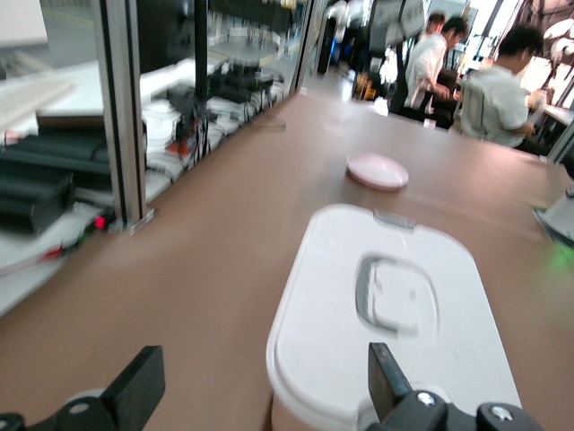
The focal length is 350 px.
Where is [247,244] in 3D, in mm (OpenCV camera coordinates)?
(-79, 48, 656)

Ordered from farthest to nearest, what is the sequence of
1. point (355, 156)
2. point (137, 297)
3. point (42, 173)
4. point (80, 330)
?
point (355, 156) > point (42, 173) > point (137, 297) > point (80, 330)

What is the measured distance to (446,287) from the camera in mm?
417

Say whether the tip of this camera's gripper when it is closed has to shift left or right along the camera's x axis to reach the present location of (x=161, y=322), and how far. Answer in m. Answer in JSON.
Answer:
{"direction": "left", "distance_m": 0.168}

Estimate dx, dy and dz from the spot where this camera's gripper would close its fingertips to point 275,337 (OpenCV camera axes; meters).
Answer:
(-0.002, 0.044, 0.150)

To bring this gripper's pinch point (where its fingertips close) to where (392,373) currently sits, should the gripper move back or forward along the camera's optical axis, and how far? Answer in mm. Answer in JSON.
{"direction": "back", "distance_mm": 43}

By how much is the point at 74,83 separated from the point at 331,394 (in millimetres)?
1311

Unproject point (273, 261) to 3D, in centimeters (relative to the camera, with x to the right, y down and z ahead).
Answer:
(-2.9, 7.7, 63.0)

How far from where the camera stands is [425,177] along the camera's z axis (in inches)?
42.89

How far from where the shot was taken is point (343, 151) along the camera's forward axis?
1.14m

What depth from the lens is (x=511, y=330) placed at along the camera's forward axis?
1.958ft

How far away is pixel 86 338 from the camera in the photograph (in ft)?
1.45

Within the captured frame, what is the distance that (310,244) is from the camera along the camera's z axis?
0.43 meters

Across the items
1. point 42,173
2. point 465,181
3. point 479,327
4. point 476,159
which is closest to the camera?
point 479,327

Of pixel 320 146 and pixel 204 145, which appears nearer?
pixel 204 145

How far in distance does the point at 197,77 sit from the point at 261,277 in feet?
2.88

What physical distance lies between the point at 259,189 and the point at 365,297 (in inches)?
20.08

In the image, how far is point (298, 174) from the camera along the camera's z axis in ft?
3.07

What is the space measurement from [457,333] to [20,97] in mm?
1237

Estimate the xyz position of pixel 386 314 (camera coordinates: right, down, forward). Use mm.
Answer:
(101, 100, 363)

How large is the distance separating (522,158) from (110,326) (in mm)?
1626

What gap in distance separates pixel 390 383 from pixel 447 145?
4.843 ft

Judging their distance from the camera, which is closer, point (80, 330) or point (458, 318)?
point (458, 318)

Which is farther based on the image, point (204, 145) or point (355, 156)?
point (355, 156)

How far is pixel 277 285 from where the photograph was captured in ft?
1.91

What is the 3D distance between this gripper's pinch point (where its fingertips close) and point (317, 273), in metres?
0.23

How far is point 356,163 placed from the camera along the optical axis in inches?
39.47
